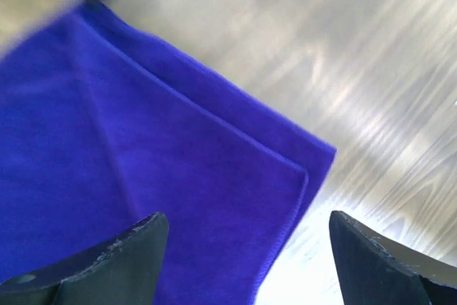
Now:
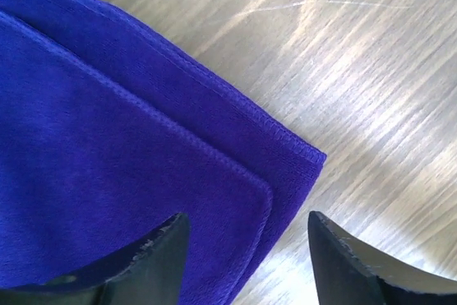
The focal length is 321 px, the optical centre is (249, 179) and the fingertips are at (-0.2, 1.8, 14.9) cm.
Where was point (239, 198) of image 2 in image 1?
[287, 178]
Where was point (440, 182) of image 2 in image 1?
[408, 166]
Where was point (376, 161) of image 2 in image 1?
[366, 155]
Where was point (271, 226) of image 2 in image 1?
[307, 194]
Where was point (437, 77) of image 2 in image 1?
[398, 102]
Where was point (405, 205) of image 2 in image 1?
[387, 182]
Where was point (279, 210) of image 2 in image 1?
[311, 184]
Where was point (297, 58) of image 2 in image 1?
[314, 96]
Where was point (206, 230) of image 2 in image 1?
[267, 200]
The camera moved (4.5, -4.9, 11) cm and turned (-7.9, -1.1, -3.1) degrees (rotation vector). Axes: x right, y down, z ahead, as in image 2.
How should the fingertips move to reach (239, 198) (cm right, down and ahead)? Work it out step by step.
Match in image 1: (287, 178)
Lens distortion: small
Without the rotation = (287, 178) rotated by (7.9, 1.1, 3.1) degrees = (295, 136)
Disparity in y = 136 - 198 = -62 px
Pixels from centre = 136 - 179 = -43 px
Depth = (focal length × move down - pixels from centre × move ahead) / disparity = (321 × (-4.9) - (-43) × 11) / (-62) = (-1572.9 - (-473)) / (-62) = -1099.9 / (-62) = 17.7 cm
Right of the camera = (x - centre x) × depth / focal length = (239 - 249) × 17.7 / 321 = -0.6 cm
Down from the camera = (y - centre y) × depth / focal length = (198 - 179) × 17.7 / 321 = 1.0 cm
From the fingertips = (right, down, depth) - fingertips = (-0.6, 1.0, 17.7) - (-0.2, 1.8, 14.9) = (-0.4, -0.8, 2.8) cm
Between the fingers? no
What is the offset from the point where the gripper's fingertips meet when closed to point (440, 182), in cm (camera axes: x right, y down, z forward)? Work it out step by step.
Match in image 1: (408, 166)
Lens distortion: small
Without the rotation = (408, 166) rotated by (7.9, 1.1, 3.1) degrees = (420, 130)
Disparity in y = 130 - 182 = -52 px
Pixels from centre = 130 - 179 = -49 px
Depth = (focal length × move down - pixels from centre × move ahead) / disparity = (321 × (-4.9) - (-49) × 11) / (-52) = (-1572.9 - (-539)) / (-52) = -1033.9 / (-52) = 19.9 cm
Right of the camera = (x - centre x) × depth / focal length = (440 - 249) × 19.9 / 321 = 11.8 cm
Down from the camera = (y - centre y) × depth / focal length = (182 - 179) × 19.9 / 321 = 0.2 cm
From the fingertips = (right, down, depth) - fingertips = (11.8, 0.2, 19.9) - (-0.2, 1.8, 14.9) = (12.0, -1.6, 5.0) cm
Between the fingers? no
